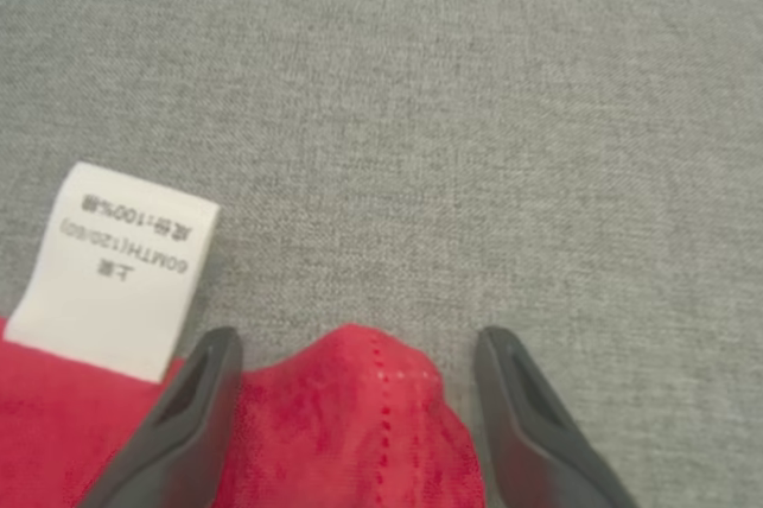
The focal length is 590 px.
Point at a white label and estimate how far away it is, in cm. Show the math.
Location: (102, 309)
Edges: (84, 360), (141, 180)
Span in pixels = √((141 − 84)² + (360 − 180)²) = 189 px
True span ≈ 3.0 cm
Distance from the camera = focal length × true span / span in pixels = 590 × 3.0 / 189 = 9.4 cm
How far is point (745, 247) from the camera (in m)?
0.115
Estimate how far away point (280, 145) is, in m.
0.119
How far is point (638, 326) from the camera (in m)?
0.105
